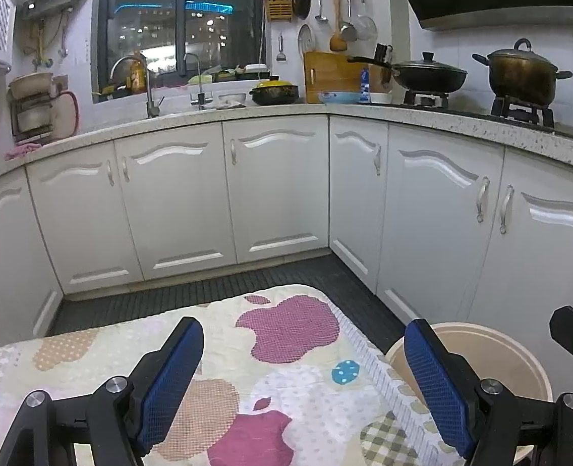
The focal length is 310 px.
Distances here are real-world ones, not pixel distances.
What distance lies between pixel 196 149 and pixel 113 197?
1.349ft

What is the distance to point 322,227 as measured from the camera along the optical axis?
60.24 inches

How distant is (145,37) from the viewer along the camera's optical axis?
1.486 metres

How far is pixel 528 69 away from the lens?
557 mm

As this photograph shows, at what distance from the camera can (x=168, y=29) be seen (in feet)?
4.950

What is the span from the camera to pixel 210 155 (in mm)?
1235

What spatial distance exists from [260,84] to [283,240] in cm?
83.7

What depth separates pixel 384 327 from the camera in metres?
1.050

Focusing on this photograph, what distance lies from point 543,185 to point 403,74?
2.498 feet

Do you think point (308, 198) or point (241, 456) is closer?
point (241, 456)

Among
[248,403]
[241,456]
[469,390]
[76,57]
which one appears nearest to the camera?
[469,390]

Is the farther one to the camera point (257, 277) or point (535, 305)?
point (257, 277)

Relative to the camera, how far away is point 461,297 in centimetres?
71.3

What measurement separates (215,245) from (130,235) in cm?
39.8

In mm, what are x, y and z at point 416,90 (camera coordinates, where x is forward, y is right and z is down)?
(1027, 490, -551)

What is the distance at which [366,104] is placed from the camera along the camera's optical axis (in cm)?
106.7

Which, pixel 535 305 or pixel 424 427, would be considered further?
pixel 535 305

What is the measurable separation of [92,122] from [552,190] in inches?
78.27

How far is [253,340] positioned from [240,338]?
0.018 meters

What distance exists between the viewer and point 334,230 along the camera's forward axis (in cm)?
148.2

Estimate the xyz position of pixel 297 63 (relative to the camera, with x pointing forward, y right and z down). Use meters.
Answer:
(1.647, 0.052, -1.004)

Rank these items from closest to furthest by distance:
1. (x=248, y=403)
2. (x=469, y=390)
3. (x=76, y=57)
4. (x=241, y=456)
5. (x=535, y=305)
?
(x=469, y=390) → (x=241, y=456) → (x=248, y=403) → (x=535, y=305) → (x=76, y=57)

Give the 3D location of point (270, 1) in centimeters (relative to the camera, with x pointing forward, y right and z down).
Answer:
(143.2, -11.5, -133.9)
